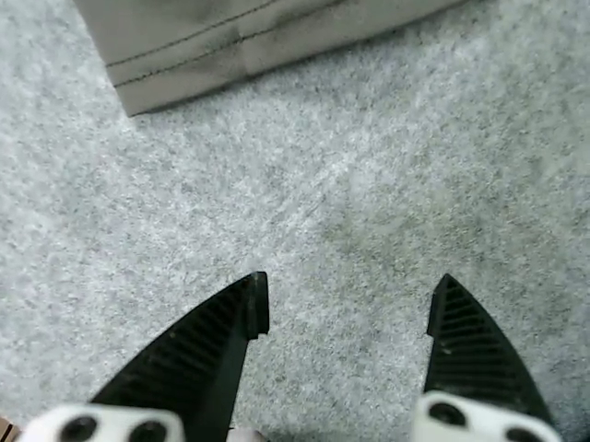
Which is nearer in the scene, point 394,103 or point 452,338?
point 452,338

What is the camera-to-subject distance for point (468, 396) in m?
0.081

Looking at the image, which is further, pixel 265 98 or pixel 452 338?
pixel 265 98

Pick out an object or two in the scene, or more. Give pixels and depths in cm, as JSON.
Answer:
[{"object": "olive shirt", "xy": [259, 38], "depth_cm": 12.9}]

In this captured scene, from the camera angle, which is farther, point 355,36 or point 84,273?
point 84,273

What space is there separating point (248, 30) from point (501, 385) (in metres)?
0.115

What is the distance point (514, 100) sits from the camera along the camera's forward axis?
0.508 feet

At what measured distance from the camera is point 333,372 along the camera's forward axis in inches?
7.51

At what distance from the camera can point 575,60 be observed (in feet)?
0.493

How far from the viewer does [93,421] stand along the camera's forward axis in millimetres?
72

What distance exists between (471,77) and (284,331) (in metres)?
0.126

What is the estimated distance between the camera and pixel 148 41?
133mm

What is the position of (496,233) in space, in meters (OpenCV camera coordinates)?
(0.087, 0.007, 0.173)

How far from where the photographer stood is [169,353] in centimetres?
9.3

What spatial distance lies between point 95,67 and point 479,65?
137 millimetres

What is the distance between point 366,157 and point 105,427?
124mm

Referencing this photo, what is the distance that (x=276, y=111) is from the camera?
15.6 centimetres

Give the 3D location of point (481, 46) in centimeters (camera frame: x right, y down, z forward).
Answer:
(7.0, -6.0, 14.9)
